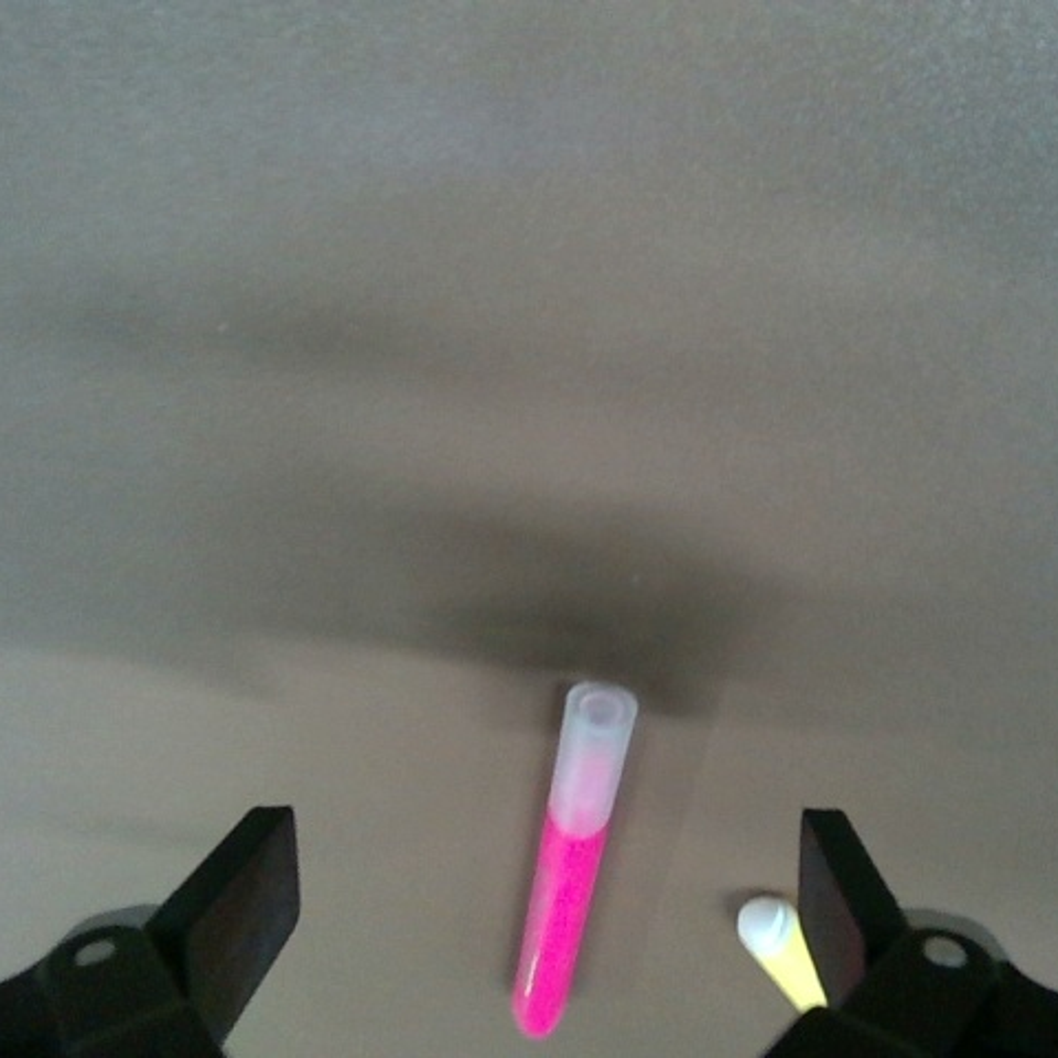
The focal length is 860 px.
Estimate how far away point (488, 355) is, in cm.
14.7
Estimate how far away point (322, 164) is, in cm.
13.2
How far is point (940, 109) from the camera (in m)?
0.121
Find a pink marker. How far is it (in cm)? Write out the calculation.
Location: (576, 880)
Opposite edges: (538, 853), (600, 868)
Apparent size = sqrt((600 - 538)^2 + (868 - 853)^2) = 64 px
Real size ≈ 1.6 cm
Depth = focal length * real size / apparent size = 860 * 1.6 / 64 = 21.5 cm
